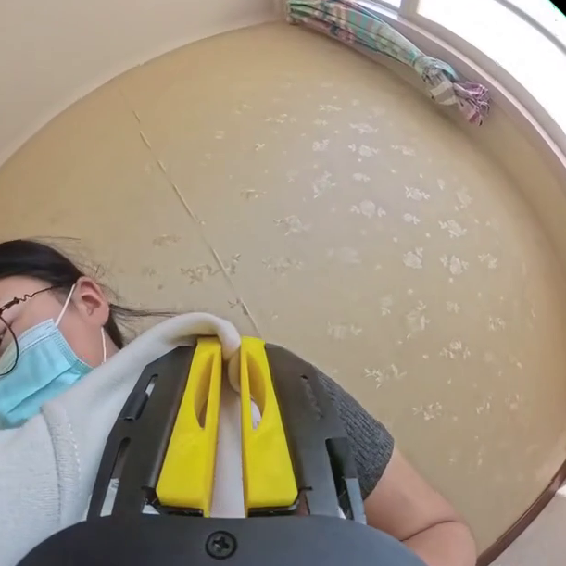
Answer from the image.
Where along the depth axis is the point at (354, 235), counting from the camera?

29.8 in

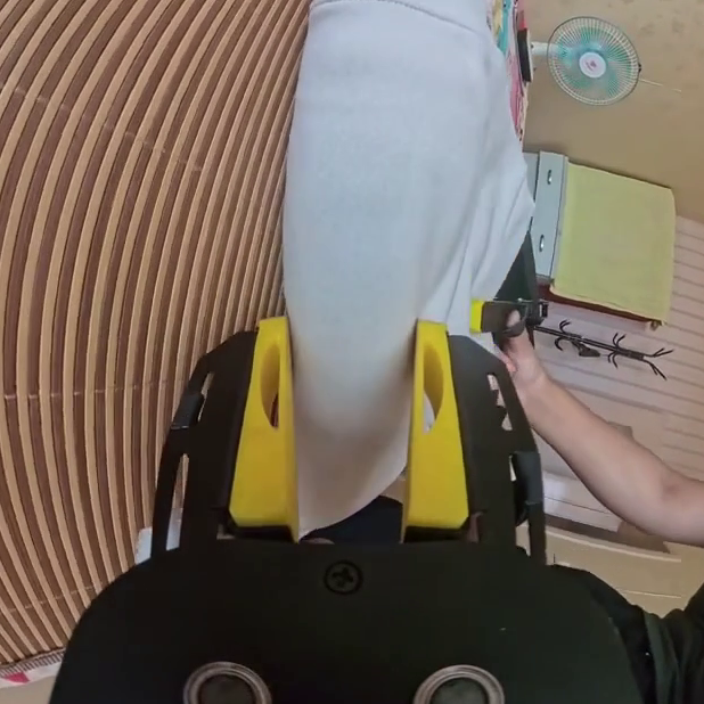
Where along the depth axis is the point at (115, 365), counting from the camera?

4.6 in

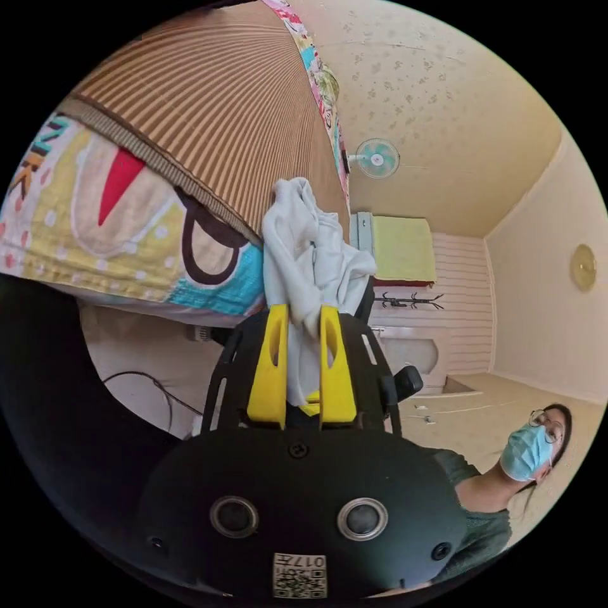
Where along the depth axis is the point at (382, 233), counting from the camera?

88.4 in

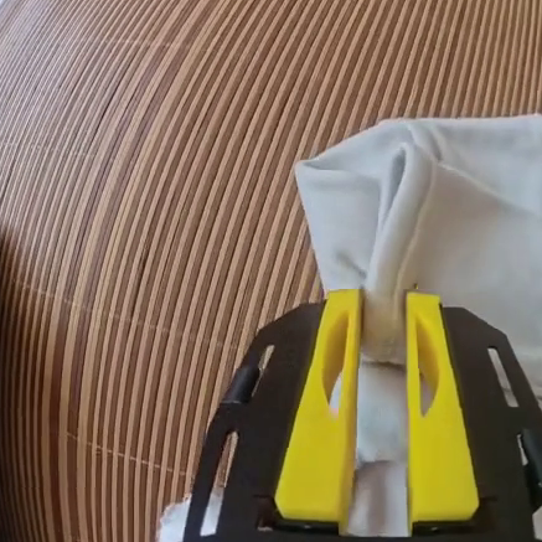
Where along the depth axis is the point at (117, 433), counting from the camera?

9.2 in

